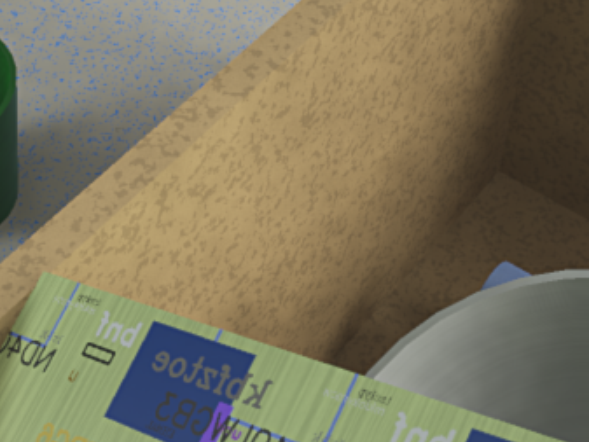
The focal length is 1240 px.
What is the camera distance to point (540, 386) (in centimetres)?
40.6

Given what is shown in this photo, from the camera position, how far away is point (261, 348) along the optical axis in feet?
0.92

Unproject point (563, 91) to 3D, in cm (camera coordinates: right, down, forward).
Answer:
(12.6, -6.1, 57.9)

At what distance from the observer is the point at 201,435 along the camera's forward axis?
27.8 cm

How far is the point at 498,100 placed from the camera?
58.6 cm

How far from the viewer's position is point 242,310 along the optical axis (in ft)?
1.50

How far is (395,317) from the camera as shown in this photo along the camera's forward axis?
58.9cm

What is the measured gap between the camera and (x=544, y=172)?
624mm

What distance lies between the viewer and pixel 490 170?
0.63 m

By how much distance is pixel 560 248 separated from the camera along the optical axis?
614 mm
